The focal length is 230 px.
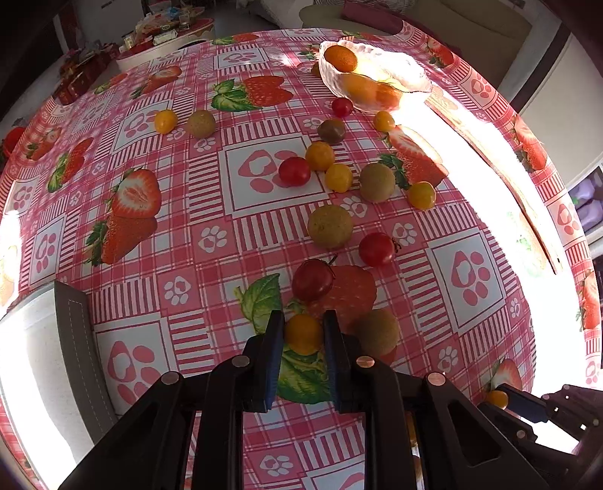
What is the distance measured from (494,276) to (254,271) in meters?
0.193

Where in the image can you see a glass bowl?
(411, 77)

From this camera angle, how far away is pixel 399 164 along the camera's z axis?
0.177 m

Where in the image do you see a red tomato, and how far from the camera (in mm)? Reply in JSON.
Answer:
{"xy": [313, 279], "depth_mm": 122}

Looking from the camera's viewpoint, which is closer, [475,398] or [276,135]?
[475,398]

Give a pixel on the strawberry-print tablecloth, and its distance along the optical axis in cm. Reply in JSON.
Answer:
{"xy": [264, 210], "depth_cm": 15.1}

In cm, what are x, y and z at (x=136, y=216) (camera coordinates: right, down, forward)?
(-12.9, -3.2, 14.3)

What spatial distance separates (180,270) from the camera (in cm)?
13.3

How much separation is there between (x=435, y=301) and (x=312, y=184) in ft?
0.393

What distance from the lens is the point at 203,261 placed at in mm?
137

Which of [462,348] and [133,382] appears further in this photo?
[462,348]

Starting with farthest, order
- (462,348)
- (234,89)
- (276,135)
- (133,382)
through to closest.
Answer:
(234,89)
(276,135)
(462,348)
(133,382)

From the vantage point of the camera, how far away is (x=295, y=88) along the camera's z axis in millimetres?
206

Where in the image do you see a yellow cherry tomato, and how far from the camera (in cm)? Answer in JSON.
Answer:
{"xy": [303, 332], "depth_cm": 11.2}

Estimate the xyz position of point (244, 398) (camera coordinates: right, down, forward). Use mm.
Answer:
(-20, 47, 66)

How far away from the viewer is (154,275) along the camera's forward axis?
0.131 m

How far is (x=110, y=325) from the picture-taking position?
0.377ft

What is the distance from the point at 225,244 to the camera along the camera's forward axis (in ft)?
0.464

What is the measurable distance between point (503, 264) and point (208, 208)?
25.0cm

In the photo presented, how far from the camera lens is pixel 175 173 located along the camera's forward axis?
15.8cm

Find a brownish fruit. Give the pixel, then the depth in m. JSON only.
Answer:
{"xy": [377, 332], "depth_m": 0.113}

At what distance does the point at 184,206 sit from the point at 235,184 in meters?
0.041
